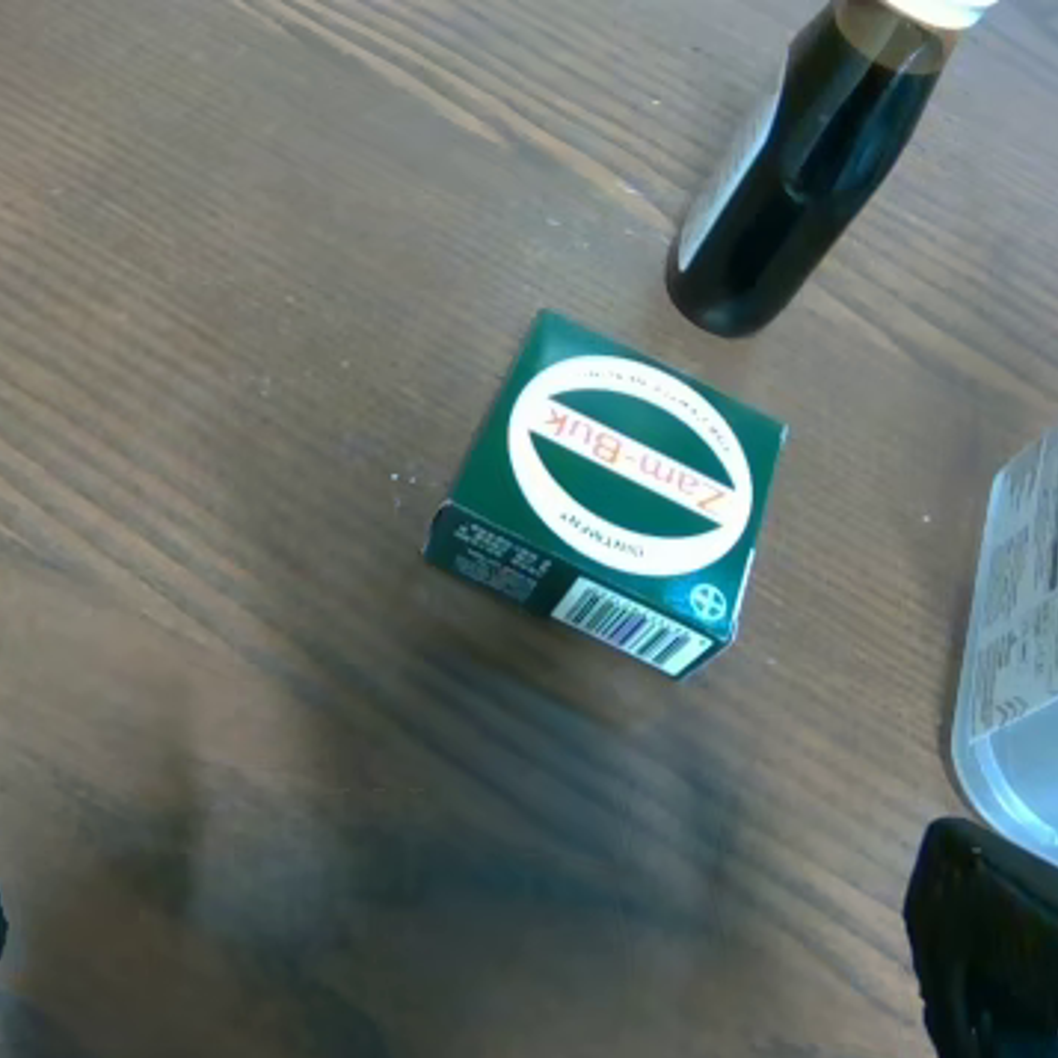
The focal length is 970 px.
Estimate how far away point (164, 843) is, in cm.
17.4
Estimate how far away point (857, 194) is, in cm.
22.6
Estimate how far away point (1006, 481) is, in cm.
24.3
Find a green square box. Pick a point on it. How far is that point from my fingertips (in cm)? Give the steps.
Where the fingertips would meet: pixel (421, 876), depth ≈ 9.5 cm
Green square box: pixel (617, 493), depth ≈ 20.3 cm
Forward = object depth - fingertip depth = 20.3 - 9.5 = 10.8 cm
Right of the fingertips ≈ 4.0 cm
Down from the fingertips ≈ -4.3 cm
Total distance = √(forward² + right² + down²) = √(10.8² + 4.0² + (-4.3)²) = 12.3 cm
